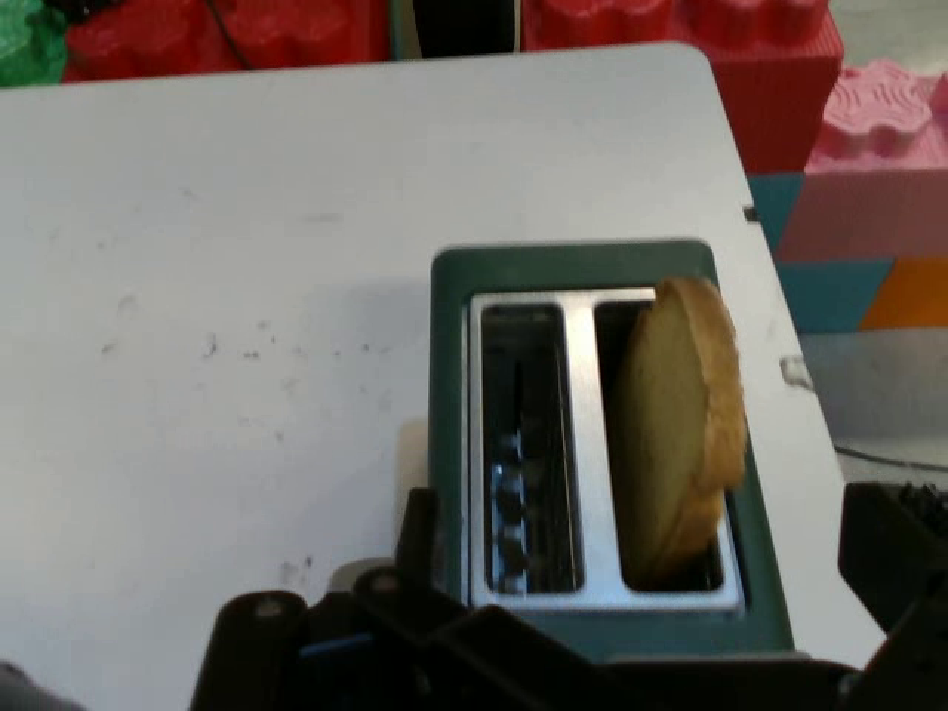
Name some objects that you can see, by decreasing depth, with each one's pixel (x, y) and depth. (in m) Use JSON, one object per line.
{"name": "blue toy block", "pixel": [830, 296], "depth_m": 1.192}
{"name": "blue toy block", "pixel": [775, 196], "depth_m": 1.029}
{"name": "pink toy block", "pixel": [876, 181], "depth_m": 1.012}
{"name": "red toy block", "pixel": [776, 64], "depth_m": 0.881}
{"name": "red toy block", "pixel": [132, 37], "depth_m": 0.811}
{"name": "green toaster", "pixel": [528, 344], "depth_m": 0.410}
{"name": "bread slice", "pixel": [677, 427], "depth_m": 0.326}

